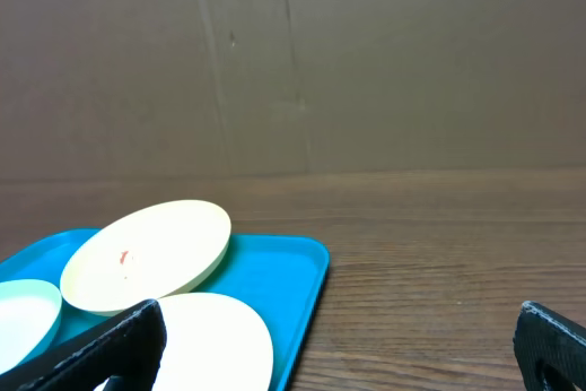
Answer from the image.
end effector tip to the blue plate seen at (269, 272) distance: 12.6 inches
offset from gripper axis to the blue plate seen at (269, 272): 3.0 inches left, then 7.2 inches down
